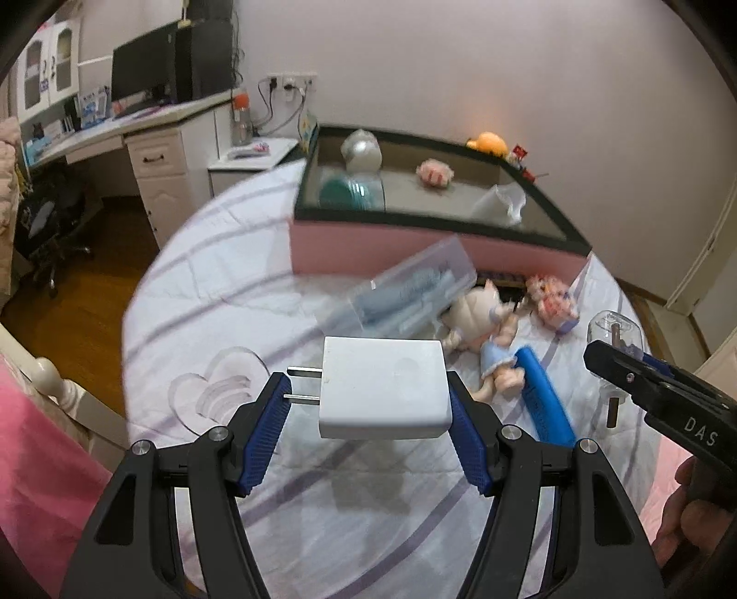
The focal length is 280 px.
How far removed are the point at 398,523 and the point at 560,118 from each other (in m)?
1.651

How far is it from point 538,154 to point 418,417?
1584 mm

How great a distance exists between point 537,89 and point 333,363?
5.043 feet

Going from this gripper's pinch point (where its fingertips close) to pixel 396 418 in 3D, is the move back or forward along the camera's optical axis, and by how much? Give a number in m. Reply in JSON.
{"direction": "back", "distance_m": 0.035}

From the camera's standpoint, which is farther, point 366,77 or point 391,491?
point 366,77

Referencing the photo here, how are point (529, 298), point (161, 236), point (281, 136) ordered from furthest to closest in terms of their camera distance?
point (281, 136)
point (161, 236)
point (529, 298)

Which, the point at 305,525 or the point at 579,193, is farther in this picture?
the point at 579,193

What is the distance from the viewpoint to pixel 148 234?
1.282 meters

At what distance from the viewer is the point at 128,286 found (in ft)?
3.373

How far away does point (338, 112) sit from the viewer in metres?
1.109

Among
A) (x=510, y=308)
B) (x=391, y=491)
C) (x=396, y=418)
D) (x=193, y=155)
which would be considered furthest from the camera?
(x=193, y=155)

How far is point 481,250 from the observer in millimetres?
208

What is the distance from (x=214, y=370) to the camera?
0.148m

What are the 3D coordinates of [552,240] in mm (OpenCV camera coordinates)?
(166, -55, 203)

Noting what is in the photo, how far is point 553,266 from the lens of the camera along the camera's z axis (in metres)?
0.222

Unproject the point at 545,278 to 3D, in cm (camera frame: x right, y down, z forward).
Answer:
(16.3, -2.2, 21.3)

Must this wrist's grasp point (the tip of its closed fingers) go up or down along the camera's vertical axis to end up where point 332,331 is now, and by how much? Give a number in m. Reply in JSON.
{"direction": "up", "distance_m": 0.020}

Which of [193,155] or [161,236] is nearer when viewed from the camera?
[193,155]

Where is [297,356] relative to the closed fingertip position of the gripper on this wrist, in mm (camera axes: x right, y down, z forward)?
(-38, -3, 34)

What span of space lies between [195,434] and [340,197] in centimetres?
19.7

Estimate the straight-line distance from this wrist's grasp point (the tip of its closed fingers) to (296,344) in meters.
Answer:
0.057

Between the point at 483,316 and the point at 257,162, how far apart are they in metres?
1.122

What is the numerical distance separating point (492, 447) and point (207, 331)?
0.169 metres

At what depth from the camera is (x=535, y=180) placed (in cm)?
122.0

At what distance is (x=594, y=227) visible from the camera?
1.333 metres

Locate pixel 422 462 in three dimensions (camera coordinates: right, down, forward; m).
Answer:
(0.032, 0.084, 0.130)

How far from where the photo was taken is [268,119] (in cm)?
112.6
